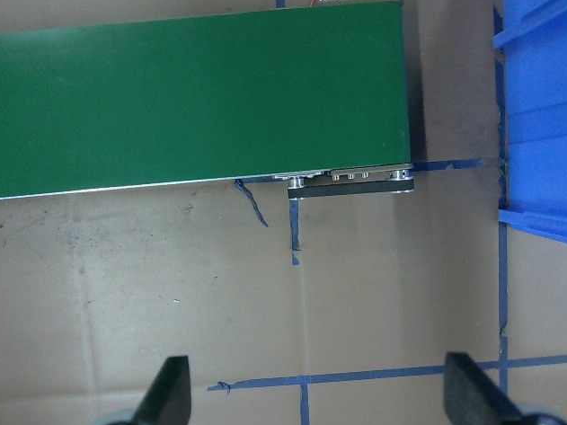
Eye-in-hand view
[INFO] camera range to the point at x=363, y=412 (cm): 49.6
[INFO] foreground pick, the point at x=97, y=299 vs the point at x=330, y=153: point at x=330, y=153
[INFO] the point at x=465, y=281 observed depth (cm): 48.4
[INFO] camera depth of the point at x=317, y=225 (cm): 47.5
[INFO] depth of the point at x=333, y=265 (cm): 48.0
[INFO] distance between the point at x=333, y=265 and the point at x=97, y=299 (cm): 27.3
[INFO] distance the point at x=330, y=153 to the point at x=465, y=281 (cm): 23.3
[INFO] lens-to-point at x=37, y=223 distance (cm): 46.7
